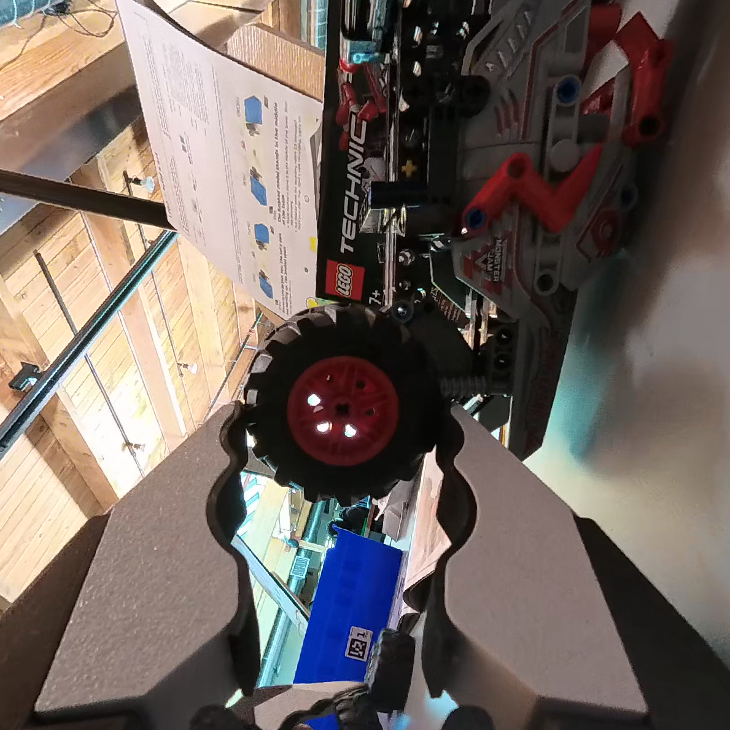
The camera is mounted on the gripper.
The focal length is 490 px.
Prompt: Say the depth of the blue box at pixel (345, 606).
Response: I'd say 0.622 m.

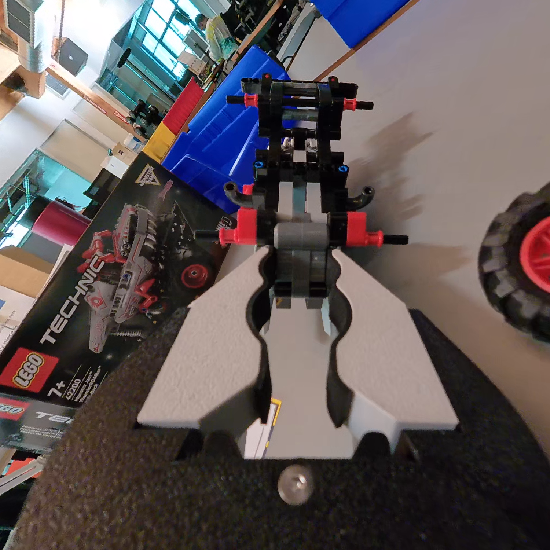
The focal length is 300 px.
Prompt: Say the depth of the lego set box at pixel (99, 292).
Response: I'd say 0.302 m.

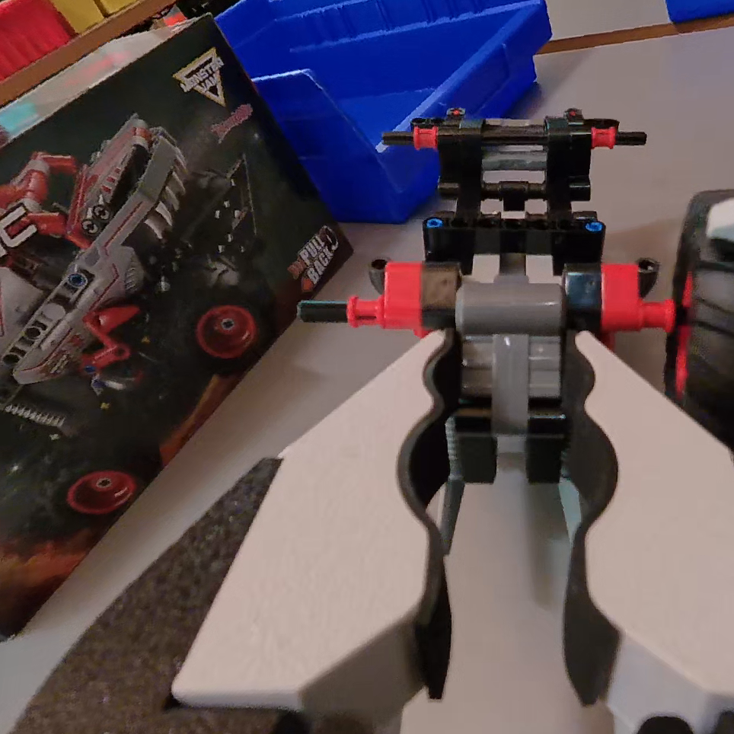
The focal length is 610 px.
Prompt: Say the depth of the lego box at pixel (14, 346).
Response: I'd say 0.286 m.

